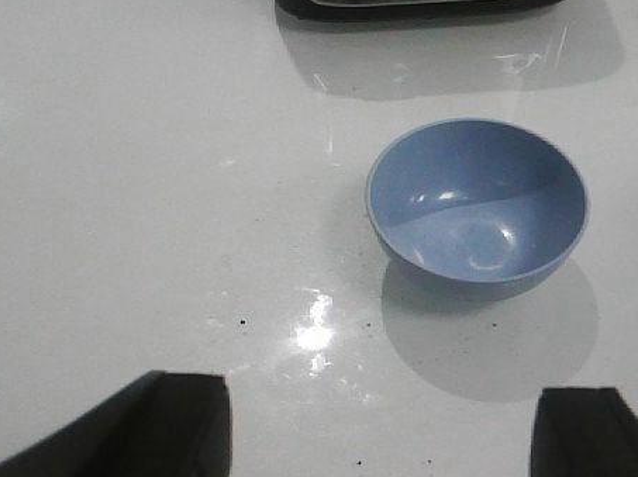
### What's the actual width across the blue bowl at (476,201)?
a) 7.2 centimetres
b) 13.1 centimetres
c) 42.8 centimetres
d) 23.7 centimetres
b

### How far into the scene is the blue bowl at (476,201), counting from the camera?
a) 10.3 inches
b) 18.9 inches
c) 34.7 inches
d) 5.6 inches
b

